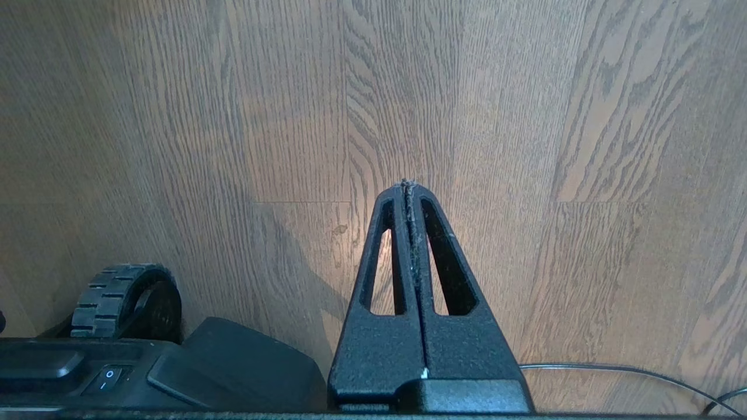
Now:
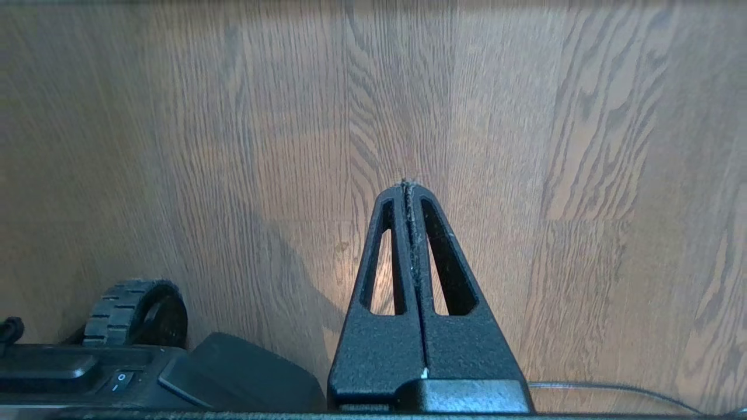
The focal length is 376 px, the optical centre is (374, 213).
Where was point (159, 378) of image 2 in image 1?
[147, 377]
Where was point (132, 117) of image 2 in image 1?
[108, 91]
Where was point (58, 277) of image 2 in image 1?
[43, 260]
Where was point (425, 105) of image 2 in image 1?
[430, 77]
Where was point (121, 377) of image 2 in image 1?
[109, 373]
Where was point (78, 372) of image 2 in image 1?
[63, 371]
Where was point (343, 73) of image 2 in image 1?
[339, 42]
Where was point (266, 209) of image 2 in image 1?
[259, 190]
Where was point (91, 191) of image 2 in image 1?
[71, 172]
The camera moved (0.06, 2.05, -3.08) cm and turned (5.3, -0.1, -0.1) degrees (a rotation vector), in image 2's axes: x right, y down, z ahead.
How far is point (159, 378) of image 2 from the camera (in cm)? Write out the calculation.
Same point in image 1: (147, 377)
Lens distortion: small
With the camera's turn undone = (147, 377) rotated by (-5.3, 0.1, 0.1) degrees = (137, 420)
Shift in y = 420 - 378 = 42 px
Pixels from centre = 420 - 213 = 207 px
Depth = (focal length × move down - pixels from centre × move ahead) / shift = (376 × 2.05 - 207 × (-3.08)) / 42 = (770.8 - (-637.56)) / 42 = 1408.36 / 42 = 33.5 cm
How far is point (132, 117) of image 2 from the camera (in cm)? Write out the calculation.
Same point in image 1: (108, 91)
Lens distortion: small
With the camera's turn undone = (108, 91) rotated by (-5.3, 0.1, 0.1) degrees = (116, 128)
Shift in x = 116 - 132 = -16 px
Pixels from centre = 116 - 374 = -258 px
Depth = (focal length × move right - pixels from centre × move ahead) / shift = (376 × 0.06 - (-258) × (-3.08)) / (-16) = (22.56 - 794.64) / (-16) = -772.08 / (-16) = 48.3 cm
